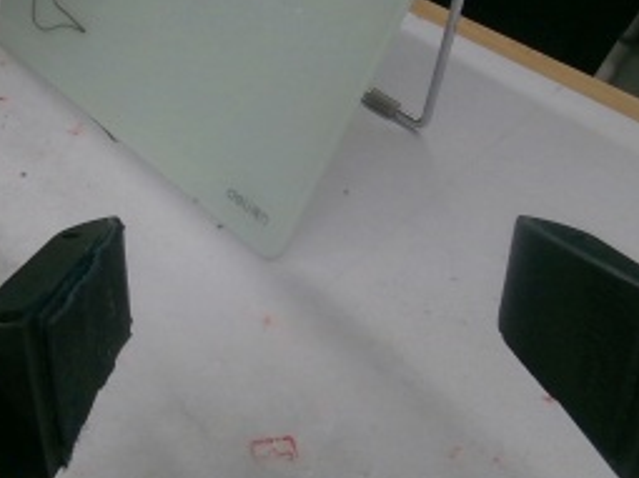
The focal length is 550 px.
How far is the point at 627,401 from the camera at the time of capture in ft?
0.249

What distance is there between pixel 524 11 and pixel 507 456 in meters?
1.822

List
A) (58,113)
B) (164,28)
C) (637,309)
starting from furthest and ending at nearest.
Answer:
(58,113) > (164,28) > (637,309)

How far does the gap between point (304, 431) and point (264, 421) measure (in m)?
0.013

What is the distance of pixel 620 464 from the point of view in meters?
0.077

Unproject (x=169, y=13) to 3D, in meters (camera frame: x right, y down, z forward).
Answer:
(-0.063, -0.094, 0.221)

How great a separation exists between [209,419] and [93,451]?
0.111 ft

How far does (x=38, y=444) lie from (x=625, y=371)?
0.077 m

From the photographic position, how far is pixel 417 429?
0.179 meters

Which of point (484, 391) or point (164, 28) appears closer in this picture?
point (484, 391)

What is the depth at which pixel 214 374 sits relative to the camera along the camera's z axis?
0.571ft

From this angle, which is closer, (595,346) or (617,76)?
(595,346)

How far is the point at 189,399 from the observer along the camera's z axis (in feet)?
0.544

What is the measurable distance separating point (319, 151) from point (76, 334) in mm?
136

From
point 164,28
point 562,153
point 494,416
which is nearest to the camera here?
point 494,416

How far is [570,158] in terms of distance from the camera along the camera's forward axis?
0.335m

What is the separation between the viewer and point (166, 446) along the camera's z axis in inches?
6.06

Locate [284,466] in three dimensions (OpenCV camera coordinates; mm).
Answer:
(-11, 67, 159)

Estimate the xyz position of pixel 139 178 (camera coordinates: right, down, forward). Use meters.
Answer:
(-0.079, -0.026, 0.231)

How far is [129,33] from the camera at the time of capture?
9.17 inches

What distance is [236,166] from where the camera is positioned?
21.6 cm

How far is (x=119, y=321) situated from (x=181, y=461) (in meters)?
0.077

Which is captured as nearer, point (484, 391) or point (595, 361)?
point (595, 361)
